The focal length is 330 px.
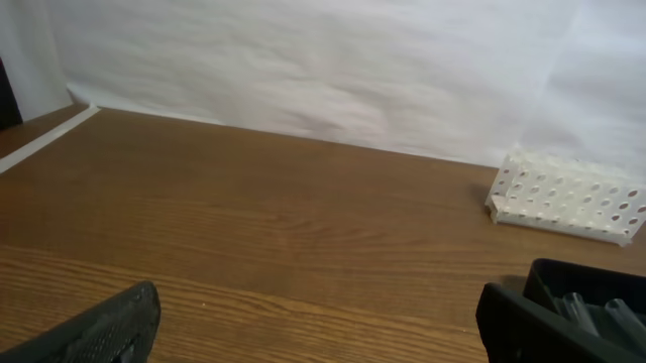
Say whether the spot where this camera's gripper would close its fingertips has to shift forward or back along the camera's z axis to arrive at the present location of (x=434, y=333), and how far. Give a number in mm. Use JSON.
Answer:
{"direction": "forward", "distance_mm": 193}

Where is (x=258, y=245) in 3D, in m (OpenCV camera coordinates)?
(-0.063, 0.070, 0.364)

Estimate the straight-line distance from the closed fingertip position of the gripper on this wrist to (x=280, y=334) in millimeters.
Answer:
202

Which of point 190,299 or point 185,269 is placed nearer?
point 190,299

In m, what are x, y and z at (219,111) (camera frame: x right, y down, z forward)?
(-0.188, -0.139, 0.638)

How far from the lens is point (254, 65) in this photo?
0.59 m

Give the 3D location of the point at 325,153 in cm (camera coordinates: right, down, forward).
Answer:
(1.7, -5.2, 58.9)

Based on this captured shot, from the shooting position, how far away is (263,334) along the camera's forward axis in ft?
0.89

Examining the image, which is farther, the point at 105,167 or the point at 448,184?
the point at 448,184

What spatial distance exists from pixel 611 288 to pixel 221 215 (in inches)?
16.61

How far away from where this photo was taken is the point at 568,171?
41.6cm

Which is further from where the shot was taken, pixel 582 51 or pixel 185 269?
pixel 582 51

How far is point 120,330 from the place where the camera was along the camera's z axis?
0.266ft

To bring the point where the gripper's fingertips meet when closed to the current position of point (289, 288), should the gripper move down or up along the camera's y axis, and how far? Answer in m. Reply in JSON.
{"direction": "down", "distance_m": 0.068}

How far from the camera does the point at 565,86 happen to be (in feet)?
1.76

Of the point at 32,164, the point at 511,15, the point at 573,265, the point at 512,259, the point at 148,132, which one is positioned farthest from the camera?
the point at 148,132

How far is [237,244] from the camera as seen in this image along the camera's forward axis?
362mm

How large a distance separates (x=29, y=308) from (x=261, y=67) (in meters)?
0.47

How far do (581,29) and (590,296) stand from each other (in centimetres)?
41.1

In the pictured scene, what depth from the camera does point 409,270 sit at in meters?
0.36

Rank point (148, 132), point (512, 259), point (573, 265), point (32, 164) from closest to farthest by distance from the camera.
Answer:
1. point (573, 265)
2. point (512, 259)
3. point (32, 164)
4. point (148, 132)

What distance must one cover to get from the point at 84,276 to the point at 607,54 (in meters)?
0.76

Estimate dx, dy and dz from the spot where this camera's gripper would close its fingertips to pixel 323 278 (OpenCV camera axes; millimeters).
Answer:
(7, 62, 236)

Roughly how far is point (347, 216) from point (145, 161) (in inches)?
12.45

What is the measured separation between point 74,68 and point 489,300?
2.627 feet

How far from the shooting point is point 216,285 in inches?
12.21

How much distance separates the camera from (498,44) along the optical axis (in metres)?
0.52
